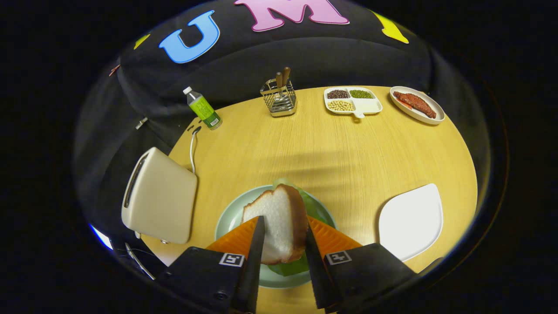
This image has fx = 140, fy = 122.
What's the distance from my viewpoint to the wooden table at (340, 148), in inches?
The wooden table at (340, 148) sits about 11.1 in away.
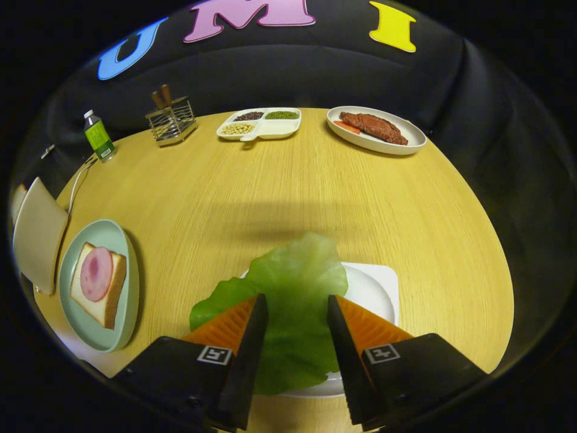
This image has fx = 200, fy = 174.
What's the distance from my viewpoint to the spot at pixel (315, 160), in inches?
The spot at pixel (315, 160) sits about 11.6 in away.
